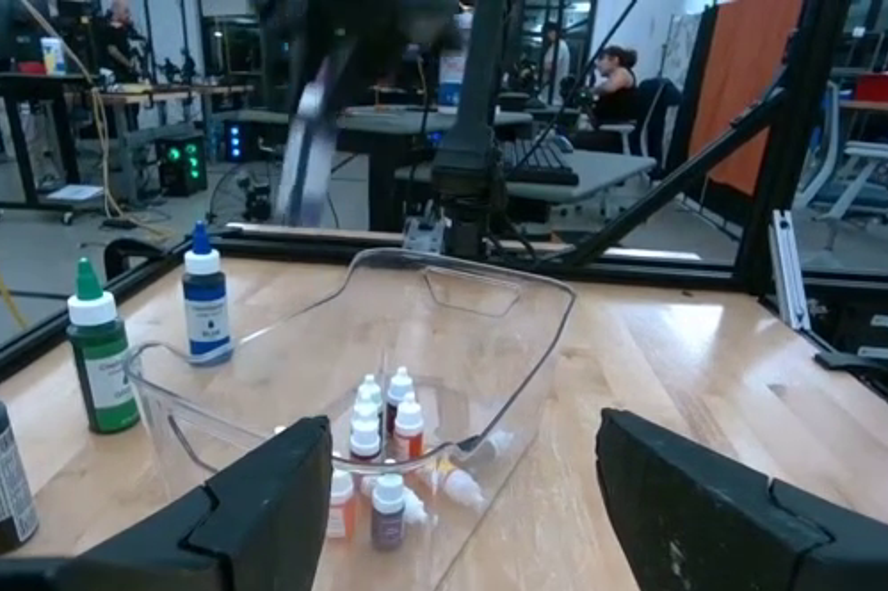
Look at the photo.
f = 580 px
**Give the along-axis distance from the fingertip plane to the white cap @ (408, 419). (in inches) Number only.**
8.6

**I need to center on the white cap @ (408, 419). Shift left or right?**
left

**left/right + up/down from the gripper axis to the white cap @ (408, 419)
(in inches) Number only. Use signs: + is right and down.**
-0.4, 4.7

